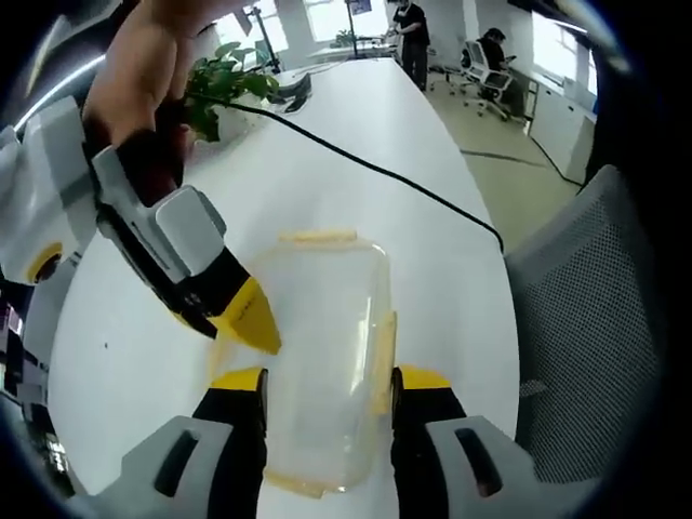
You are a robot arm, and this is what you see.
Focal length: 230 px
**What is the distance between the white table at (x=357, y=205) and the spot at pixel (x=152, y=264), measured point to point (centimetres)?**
23.7 cm

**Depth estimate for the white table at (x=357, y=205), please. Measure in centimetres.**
28.5 cm

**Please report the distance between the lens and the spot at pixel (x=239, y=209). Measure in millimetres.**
328 mm

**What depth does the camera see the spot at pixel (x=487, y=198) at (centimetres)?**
128.2 cm

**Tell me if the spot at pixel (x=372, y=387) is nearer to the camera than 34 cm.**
yes

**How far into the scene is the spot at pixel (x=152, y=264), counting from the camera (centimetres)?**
10.3 cm

